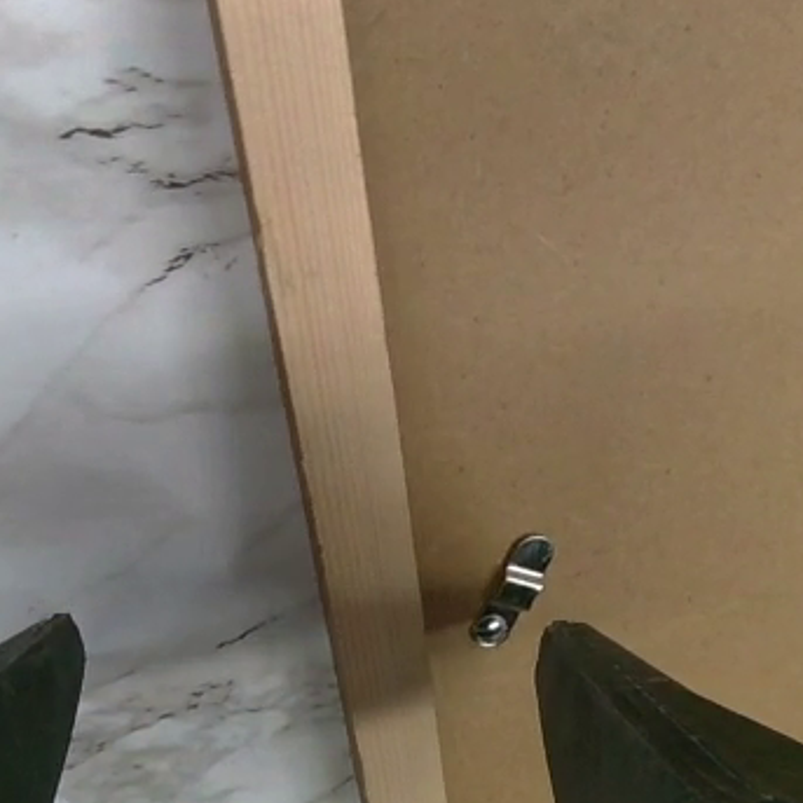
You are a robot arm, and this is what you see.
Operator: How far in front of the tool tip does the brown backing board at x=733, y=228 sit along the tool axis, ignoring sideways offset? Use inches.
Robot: About 1.9 inches along the axis.
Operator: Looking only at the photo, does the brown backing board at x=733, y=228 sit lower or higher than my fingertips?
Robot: The brown backing board at x=733, y=228 is higher in the photo.
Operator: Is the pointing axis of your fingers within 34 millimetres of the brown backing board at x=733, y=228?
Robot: no
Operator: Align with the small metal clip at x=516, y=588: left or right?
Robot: Right, I think.
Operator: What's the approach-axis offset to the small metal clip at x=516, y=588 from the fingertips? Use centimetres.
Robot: Still 1.5 centimetres.
